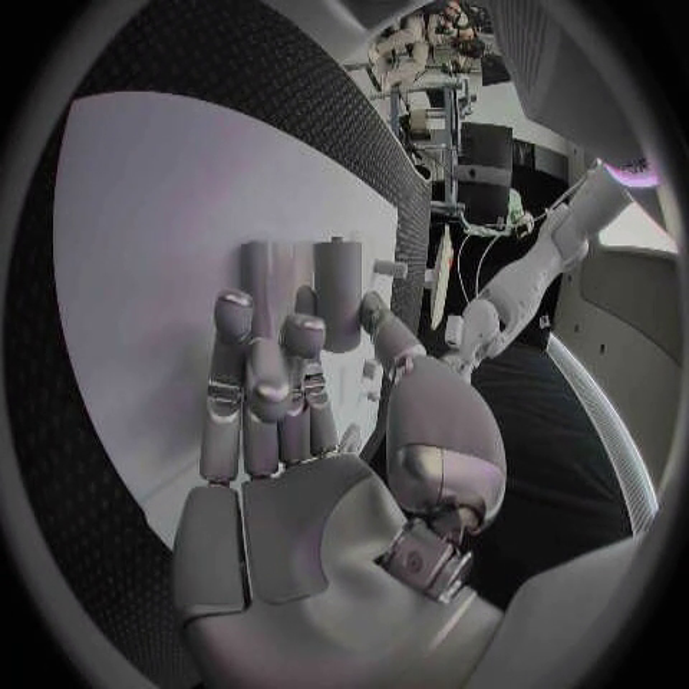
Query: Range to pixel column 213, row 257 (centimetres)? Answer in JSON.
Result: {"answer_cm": 8.8}
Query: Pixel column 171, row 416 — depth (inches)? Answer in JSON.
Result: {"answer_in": 3.2}
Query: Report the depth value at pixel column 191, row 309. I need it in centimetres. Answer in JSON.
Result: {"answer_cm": 8.4}
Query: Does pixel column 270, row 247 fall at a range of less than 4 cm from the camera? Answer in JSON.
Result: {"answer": false}
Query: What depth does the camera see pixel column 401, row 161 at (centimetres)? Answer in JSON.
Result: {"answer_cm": 28.8}
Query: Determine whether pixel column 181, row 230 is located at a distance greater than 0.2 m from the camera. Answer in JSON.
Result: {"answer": false}
